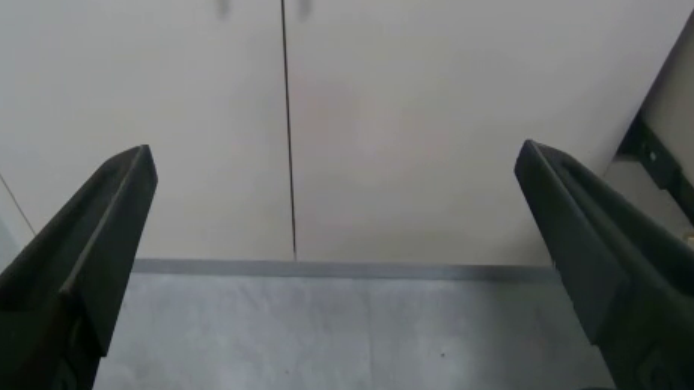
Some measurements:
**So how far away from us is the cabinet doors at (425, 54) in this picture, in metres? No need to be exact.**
The depth is 0.52 metres.

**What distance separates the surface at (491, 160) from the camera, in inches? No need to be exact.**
Depth: 25 inches.

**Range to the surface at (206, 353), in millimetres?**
About 737 millimetres.

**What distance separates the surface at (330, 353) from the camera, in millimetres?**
Around 751 millimetres.

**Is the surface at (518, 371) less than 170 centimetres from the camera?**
yes

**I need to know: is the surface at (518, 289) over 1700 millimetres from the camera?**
no

